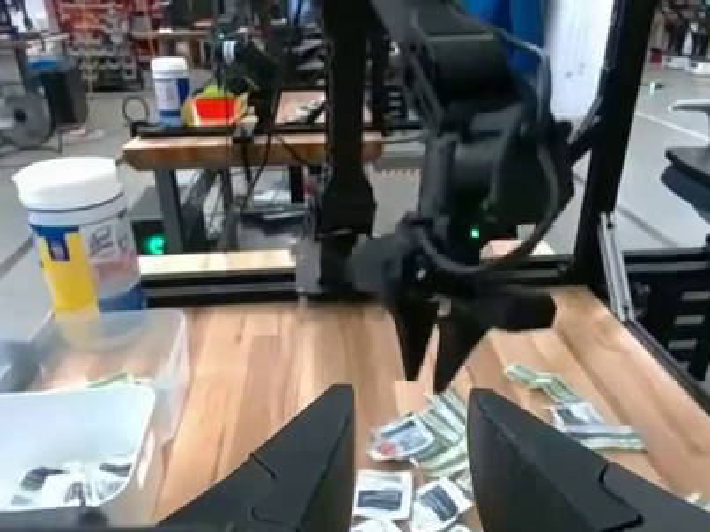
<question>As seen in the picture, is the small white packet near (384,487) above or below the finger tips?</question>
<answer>The small white packet near (384,487) appears below the finger tips in the picture.</answer>
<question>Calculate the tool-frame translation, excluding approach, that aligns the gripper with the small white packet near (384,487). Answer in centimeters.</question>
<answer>It's 0.2 centimeters right and 24.9 centimeters down.</answer>
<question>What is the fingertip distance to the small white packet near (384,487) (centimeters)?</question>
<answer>Around 40.7 centimeters, I'd say.</answer>
